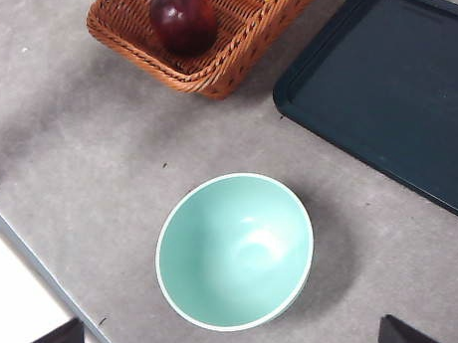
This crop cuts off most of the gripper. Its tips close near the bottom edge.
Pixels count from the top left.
[INFO] fingers-to-tray at (423, 104) vertical offset, gripper frame: 2.9 cm up
[INFO] Wrist-cam up/down from the tool axis toward the plum at (183, 17): Up
[INFO] side offset from the gripper to the tray at (423, 104): 15.8 cm right
[INFO] the bowl at (236, 251) along-axis offset from the fingertips: 23.9 cm
